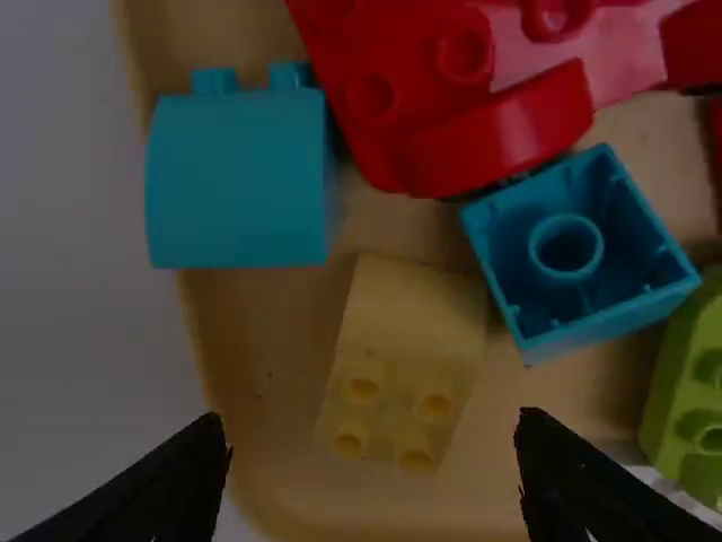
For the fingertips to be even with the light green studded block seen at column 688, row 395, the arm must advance 5mm.
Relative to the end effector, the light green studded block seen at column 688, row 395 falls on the right.
